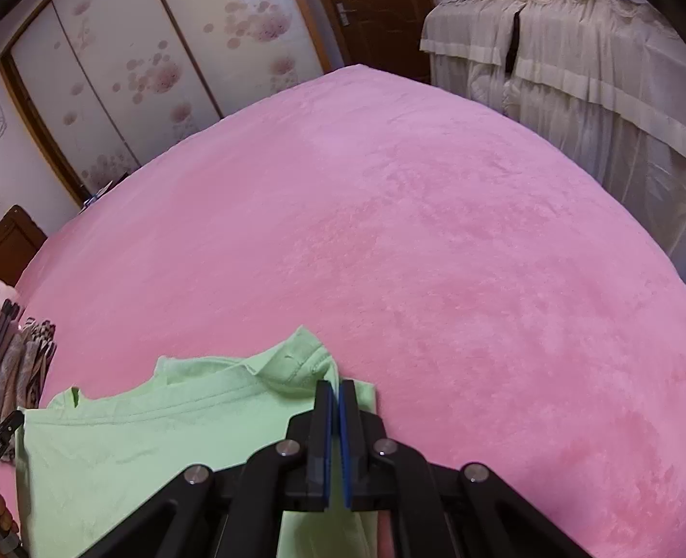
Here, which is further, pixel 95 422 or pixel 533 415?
pixel 95 422

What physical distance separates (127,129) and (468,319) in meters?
2.273

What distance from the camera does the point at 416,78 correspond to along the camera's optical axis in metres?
2.101

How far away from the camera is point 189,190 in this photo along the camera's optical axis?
0.485 metres

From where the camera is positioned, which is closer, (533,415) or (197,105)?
(533,415)

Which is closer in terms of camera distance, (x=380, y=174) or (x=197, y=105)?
(x=380, y=174)

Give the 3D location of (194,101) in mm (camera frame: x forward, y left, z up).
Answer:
(1462, 921, 1164)

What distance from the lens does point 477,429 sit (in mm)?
120

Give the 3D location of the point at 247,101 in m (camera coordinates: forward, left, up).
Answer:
(1.556, 0.581, 1.143)

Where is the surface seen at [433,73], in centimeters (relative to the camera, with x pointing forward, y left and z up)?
(128.8, -50.1, 114.7)

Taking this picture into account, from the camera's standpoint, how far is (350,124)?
1.409 ft

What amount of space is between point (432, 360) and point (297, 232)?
169mm

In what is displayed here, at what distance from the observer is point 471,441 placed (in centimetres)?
11.7

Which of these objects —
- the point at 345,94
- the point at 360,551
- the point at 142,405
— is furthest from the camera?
the point at 345,94

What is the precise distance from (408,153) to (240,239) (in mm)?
205

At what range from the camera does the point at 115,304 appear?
0.309m

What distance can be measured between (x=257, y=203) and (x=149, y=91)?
188.0 cm

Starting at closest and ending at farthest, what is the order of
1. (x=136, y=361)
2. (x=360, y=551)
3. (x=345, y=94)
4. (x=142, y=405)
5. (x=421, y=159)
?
(x=360, y=551)
(x=142, y=405)
(x=136, y=361)
(x=421, y=159)
(x=345, y=94)

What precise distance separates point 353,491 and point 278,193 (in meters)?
0.324

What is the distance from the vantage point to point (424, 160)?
0.934ft

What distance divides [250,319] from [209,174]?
422 millimetres

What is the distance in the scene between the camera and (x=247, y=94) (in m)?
1.523

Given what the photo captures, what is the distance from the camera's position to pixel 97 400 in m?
0.203
